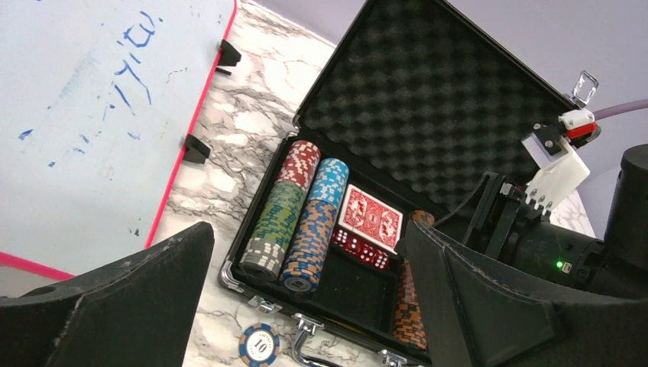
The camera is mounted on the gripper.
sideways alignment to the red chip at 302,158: left by 19 mm
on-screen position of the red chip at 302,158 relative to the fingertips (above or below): above
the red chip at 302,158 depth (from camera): 392 mm
